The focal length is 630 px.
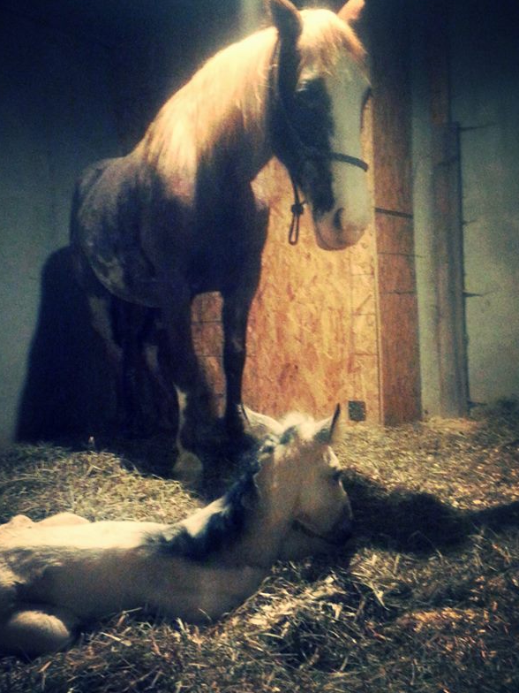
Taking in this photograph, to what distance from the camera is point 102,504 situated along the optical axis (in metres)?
2.00

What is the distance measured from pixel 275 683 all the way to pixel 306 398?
43.7 inches

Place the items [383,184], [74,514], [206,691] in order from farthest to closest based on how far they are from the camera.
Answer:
[383,184] → [74,514] → [206,691]

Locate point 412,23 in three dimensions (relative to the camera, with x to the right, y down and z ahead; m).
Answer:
(0.70, -1.48, 2.89)

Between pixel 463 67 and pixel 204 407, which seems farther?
pixel 463 67

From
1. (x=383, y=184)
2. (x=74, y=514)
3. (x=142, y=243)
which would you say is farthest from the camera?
(x=383, y=184)

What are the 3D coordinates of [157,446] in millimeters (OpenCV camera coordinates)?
(-354, 347, 2174)

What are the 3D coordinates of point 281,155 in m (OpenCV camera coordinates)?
(0.07, -0.62, 2.03)

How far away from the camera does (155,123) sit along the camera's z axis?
2212mm

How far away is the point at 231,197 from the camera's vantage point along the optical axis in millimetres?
2114

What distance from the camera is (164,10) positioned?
2131 mm

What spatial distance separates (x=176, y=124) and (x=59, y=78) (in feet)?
1.34

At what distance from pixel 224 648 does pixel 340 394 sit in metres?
1.17

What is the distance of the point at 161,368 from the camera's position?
7.42 ft

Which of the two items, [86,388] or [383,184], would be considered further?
[383,184]

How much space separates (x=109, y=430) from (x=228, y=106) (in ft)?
3.87

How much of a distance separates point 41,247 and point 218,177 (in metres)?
0.64

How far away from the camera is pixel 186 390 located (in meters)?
2.22

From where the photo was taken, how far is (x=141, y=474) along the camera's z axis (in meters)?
2.12

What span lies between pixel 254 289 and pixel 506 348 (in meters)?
1.29

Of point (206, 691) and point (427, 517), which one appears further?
point (427, 517)

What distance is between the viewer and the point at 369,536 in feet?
6.45

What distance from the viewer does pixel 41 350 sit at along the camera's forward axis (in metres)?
2.06
